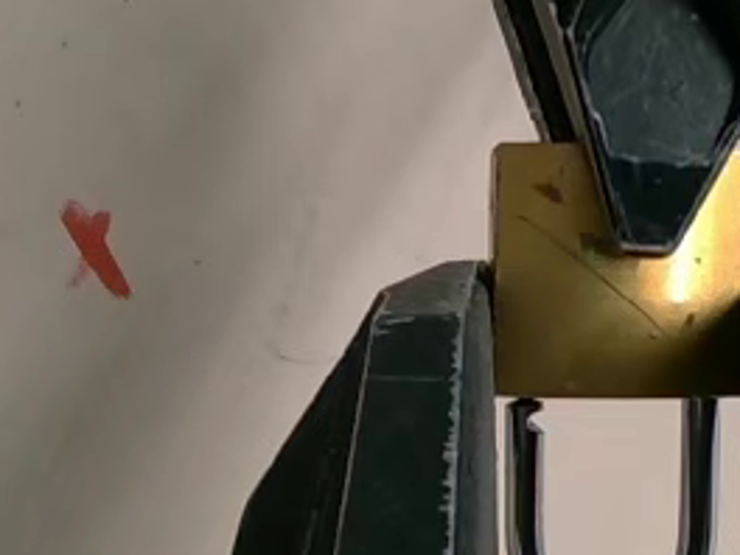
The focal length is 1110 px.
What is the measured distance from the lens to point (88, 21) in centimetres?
17.5

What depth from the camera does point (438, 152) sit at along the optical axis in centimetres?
22.7

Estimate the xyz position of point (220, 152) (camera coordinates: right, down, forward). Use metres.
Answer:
(-0.024, -0.021, 0.190)

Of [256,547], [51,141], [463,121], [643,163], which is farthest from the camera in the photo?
[463,121]

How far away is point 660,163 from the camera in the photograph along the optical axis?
0.304 feet

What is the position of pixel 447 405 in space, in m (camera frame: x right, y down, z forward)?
(0.005, 0.009, 0.075)

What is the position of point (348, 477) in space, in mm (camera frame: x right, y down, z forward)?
(-1, 13, 71)

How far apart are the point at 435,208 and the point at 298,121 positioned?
37 mm

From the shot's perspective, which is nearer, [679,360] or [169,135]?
[679,360]

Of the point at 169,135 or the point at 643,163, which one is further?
the point at 169,135

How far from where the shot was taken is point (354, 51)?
0.703 feet

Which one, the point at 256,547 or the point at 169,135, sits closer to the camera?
the point at 256,547

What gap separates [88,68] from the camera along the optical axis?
17.4 centimetres

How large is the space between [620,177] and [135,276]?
0.330 ft

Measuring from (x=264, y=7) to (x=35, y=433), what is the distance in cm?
8.4

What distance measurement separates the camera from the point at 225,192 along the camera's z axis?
0.623 ft

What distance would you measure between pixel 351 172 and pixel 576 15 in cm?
12.2

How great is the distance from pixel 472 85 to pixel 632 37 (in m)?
0.148

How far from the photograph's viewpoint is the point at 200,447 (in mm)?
181

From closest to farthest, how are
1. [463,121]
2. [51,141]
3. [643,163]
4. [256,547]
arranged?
[256,547] → [643,163] → [51,141] → [463,121]

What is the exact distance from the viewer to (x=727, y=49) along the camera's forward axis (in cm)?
9.0

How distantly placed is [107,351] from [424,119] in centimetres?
8.5

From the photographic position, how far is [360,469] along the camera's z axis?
0.071 meters
